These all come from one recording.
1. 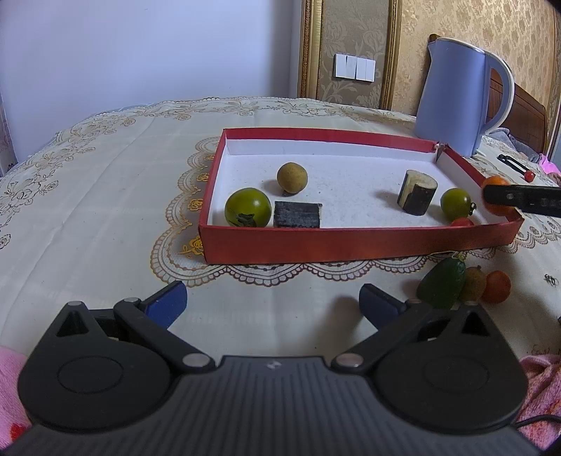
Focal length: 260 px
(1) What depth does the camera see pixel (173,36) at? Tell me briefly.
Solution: Pixel (173,36) appears at a camera distance of 66.7 centimeters.
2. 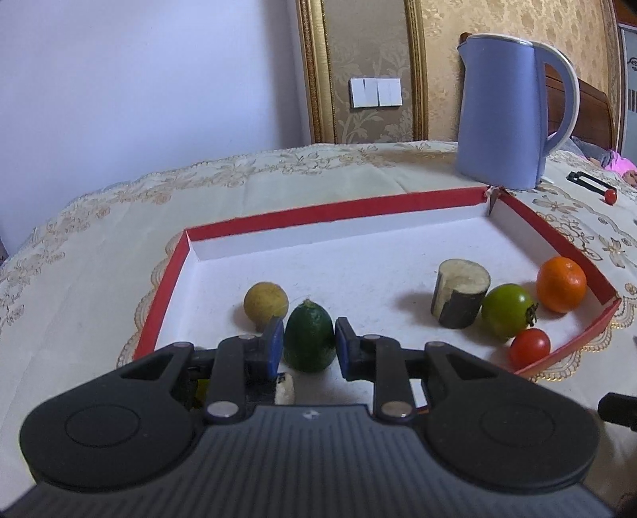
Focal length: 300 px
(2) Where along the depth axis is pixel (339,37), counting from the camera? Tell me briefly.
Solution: Pixel (339,37) is at a depth of 66.6 centimeters.
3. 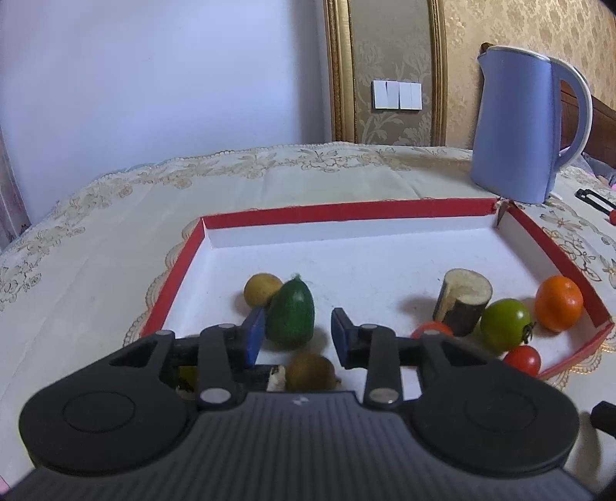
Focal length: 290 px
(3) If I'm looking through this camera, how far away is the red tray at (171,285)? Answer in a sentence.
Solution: The red tray at (171,285) has a depth from the camera of 18.1 centimeters.
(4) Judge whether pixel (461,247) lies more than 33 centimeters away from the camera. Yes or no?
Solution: no
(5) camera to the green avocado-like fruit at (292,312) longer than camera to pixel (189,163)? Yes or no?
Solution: no
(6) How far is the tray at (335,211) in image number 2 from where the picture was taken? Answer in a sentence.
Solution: The tray at (335,211) in image number 2 has a depth from the camera of 25.7 centimeters.
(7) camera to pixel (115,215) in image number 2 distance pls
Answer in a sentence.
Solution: Pixel (115,215) in image number 2 appears at a camera distance of 39.1 centimeters.
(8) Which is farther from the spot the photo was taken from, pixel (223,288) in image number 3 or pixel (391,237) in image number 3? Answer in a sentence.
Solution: Comparing pixel (223,288) in image number 3 with pixel (391,237) in image number 3, the object at greater depth is pixel (391,237) in image number 3.
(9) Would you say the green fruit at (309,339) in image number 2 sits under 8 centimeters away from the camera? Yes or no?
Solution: no
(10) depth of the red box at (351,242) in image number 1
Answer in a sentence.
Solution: The scene depth at the red box at (351,242) in image number 1 is 16.2 centimeters.
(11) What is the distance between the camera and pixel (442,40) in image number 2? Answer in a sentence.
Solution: The range from the camera to pixel (442,40) in image number 2 is 76.5 centimeters.
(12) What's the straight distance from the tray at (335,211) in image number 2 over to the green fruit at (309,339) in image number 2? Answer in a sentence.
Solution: The distance of the tray at (335,211) in image number 2 from the green fruit at (309,339) in image number 2 is about 14.3 centimeters.
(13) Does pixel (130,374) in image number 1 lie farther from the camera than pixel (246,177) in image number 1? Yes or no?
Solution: no
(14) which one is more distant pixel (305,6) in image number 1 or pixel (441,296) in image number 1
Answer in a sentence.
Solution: In terms of distance to the camera, between pixel (305,6) in image number 1 and pixel (441,296) in image number 1 the larger belongs to pixel (305,6) in image number 1.
